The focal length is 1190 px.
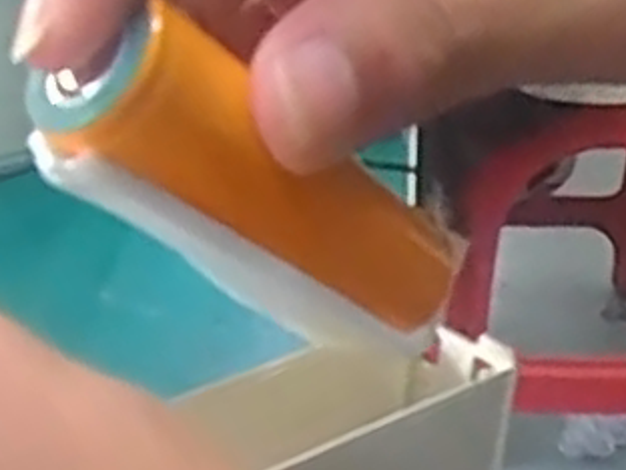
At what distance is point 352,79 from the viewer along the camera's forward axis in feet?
0.502

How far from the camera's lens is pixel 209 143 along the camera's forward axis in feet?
0.481

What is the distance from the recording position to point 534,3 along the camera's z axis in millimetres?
164

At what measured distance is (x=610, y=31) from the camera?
170mm

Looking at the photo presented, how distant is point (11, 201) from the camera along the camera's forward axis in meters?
0.306

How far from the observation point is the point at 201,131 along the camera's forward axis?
145mm

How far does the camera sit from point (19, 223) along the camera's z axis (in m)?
0.301

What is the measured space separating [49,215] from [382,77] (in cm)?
16.9

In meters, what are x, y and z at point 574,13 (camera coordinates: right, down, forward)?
(0.035, -0.030, 0.167)

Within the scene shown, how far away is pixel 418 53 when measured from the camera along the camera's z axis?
0.515 ft

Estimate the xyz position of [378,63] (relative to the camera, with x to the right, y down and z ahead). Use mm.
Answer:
(8, -22, 154)

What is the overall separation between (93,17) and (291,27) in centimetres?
2.9

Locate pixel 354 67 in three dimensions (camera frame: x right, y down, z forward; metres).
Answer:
(0.005, -0.021, 0.153)

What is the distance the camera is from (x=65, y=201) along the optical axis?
306mm
